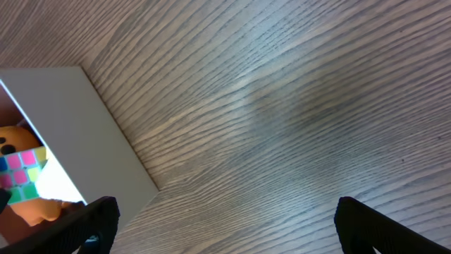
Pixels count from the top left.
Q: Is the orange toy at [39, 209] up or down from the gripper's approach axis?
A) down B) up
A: A
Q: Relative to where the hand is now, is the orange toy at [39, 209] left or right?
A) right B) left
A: B
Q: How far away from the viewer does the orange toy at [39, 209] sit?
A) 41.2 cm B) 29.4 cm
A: B
